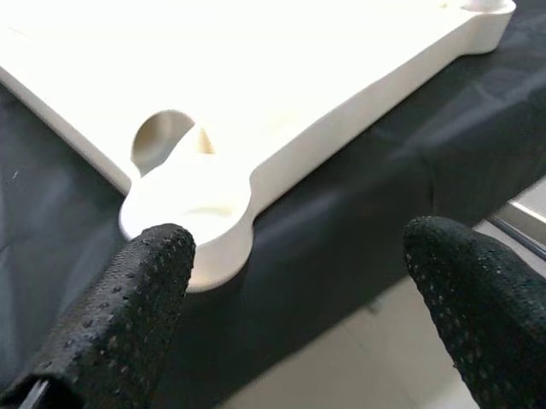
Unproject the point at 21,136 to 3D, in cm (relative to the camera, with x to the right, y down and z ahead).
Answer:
(-22.3, -5.8, 30.4)

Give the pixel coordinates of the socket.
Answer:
(183, 200)

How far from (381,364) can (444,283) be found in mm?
810

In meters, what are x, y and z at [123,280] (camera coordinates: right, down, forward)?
(-0.029, 0.015, 0.066)

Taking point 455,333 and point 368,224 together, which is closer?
point 455,333

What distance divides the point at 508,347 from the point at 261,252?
13.8cm

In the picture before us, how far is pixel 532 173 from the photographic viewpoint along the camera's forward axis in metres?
0.292

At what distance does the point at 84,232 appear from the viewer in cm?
20.8

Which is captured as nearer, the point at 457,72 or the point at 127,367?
the point at 127,367

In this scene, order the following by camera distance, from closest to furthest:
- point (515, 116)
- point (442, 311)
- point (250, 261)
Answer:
point (442, 311) → point (250, 261) → point (515, 116)

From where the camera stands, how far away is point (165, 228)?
92 millimetres

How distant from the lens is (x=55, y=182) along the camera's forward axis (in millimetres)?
250

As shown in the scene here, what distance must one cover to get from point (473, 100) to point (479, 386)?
0.764ft

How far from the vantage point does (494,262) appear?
70 millimetres

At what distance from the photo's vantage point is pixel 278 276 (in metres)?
0.200

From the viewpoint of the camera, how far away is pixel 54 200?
236mm

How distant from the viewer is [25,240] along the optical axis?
0.212 meters

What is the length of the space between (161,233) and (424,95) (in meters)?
0.232
